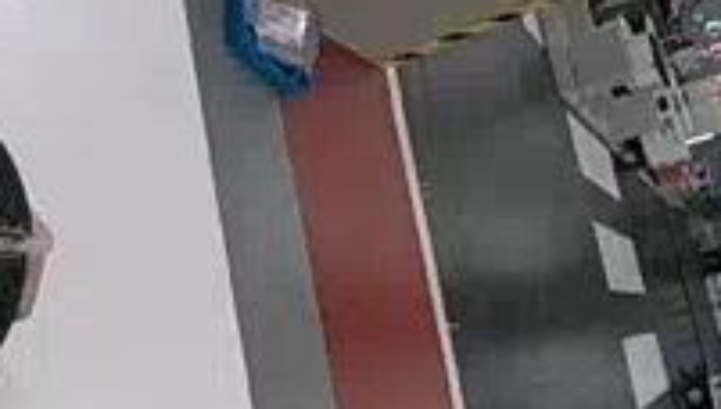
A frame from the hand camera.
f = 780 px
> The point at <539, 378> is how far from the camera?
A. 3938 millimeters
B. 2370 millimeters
A
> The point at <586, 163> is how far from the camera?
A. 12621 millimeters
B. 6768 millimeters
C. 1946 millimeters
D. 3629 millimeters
B
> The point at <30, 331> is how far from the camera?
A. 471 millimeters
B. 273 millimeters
B
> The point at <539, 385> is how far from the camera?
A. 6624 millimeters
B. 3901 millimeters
B
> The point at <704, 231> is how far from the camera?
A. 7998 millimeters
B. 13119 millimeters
B
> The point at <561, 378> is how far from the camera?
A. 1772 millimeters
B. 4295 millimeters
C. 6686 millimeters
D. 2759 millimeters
B
